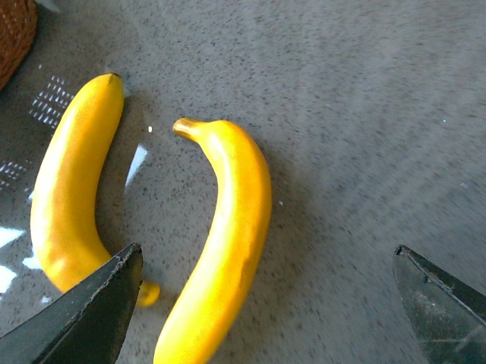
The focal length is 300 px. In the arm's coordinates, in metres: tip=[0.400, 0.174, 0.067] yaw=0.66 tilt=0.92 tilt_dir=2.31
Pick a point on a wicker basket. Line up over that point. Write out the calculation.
Wicker basket: pixel (17, 13)
Going straight down, the gripper lands at: (271, 283)
Error right in the image ~ -0.242 m
Error up in the image ~ 0.251 m
Image right, in the arm's axes = (cos(yaw), sin(yaw)) = (cos(0.66), sin(0.66)) = (0.790, 0.613)
Image up, in the arm's axes = (-sin(yaw), cos(yaw)) = (-0.613, 0.790)
Move = error right * image right + error up * image up = -0.242 * (0.790, 0.613) + 0.251 * (-0.613, 0.790) = (-0.345, 0.050) m
New position = tip + move = (0.400, 0.174) + (-0.345, 0.050) = (0.055, 0.224) m
Length of the move = sqrt((-0.345)**2 + 0.050**2) = 0.349 m
Lined up before moving (within 0.02 m)? 0.349 >= 0.02, so no
